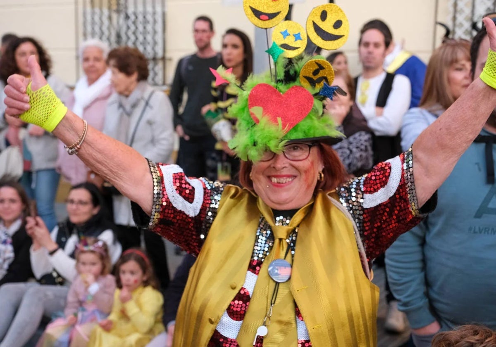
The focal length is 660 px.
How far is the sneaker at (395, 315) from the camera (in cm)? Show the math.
Edges: (395, 300), (395, 333)
Real span across the view ≈ 22.2 cm
Apparent span = 333 - 300 = 33 px
Depth = focal length × real span / apparent span = 660 × 22.2 / 33 = 444.0 cm
